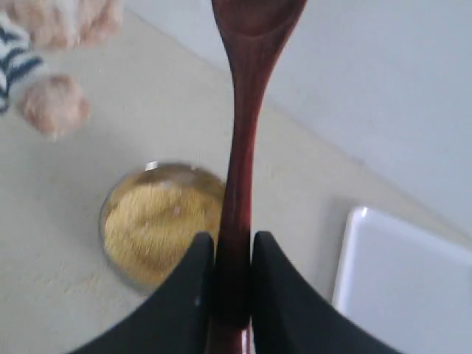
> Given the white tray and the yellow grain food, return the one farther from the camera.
white tray
